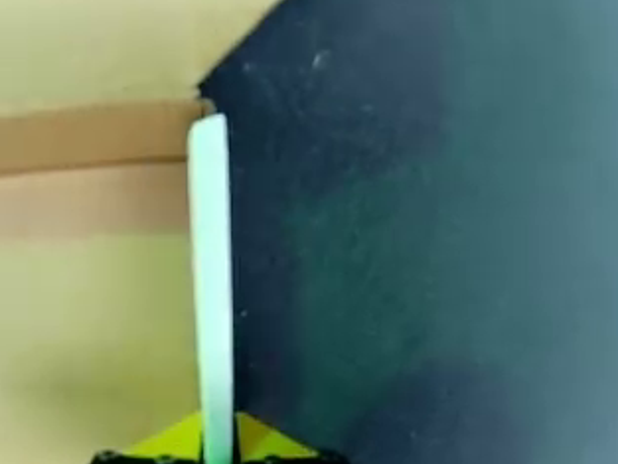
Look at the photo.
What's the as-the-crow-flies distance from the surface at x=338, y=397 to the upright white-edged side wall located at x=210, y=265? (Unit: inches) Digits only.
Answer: 2.6
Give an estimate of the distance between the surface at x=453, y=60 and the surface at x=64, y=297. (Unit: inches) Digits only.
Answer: 5.3
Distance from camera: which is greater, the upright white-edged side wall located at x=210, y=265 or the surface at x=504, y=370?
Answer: surface at x=504, y=370
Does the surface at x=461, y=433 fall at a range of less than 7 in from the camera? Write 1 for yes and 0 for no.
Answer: 1
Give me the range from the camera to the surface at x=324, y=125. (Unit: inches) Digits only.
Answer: 4.3
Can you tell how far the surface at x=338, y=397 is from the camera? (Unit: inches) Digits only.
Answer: 4.4
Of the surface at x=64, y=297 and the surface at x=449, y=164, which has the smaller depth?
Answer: surface at x=64, y=297
